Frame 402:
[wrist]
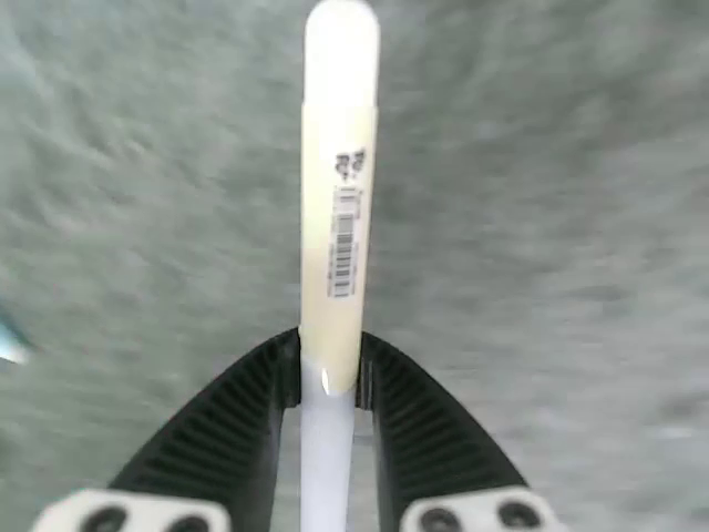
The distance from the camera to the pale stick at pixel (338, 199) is 103 millimeters.
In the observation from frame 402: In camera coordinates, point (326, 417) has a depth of 122 millimeters.
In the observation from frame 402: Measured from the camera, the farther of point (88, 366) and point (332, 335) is point (88, 366).
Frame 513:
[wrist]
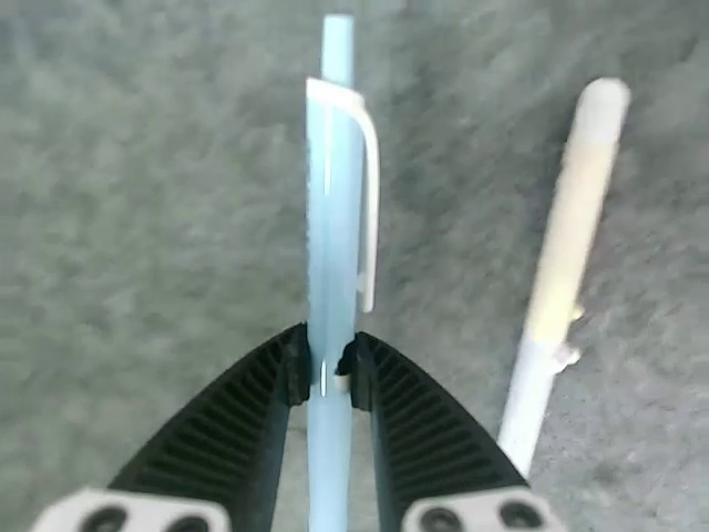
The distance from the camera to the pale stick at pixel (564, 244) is 145 millimeters.
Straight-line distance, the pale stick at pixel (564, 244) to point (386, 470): 89 millimeters.
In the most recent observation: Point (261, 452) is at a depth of 91 millimeters.
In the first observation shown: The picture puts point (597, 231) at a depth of 158 millimeters.
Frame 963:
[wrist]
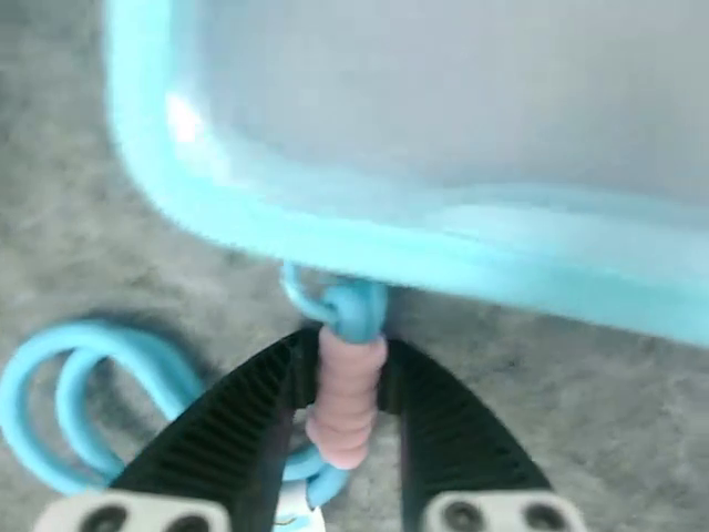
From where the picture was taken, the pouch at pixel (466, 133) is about 101 millimeters away.
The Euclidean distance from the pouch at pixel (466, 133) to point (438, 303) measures 38 millimeters.
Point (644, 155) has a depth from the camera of 103 millimeters.
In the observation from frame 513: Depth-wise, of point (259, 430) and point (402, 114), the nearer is point (259, 430).
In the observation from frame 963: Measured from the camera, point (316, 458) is 127 millimeters away.
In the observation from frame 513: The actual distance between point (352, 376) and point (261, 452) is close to 40 millimeters.
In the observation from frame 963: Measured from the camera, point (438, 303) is 116 millimeters away.
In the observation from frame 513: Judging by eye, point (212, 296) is 149 millimeters from the camera.
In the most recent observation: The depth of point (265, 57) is 95 millimeters.
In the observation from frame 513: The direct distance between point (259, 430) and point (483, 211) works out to 89 millimeters.
